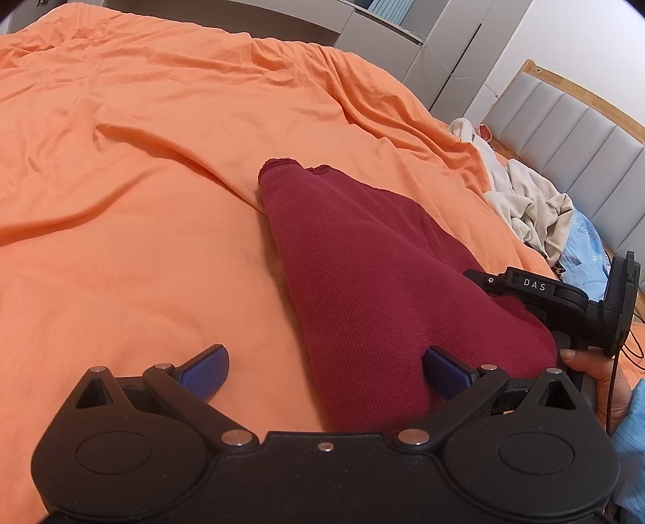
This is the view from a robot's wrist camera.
the bare orange bedspread at pixel <141, 242> camera depth ... 19.2 cm
Euclidean the bare orange bedspread at pixel <141, 242>–the dark red garment at pixel <375, 282> ... 16.8 cm
range to point <498, 294> ... 23.8 cm
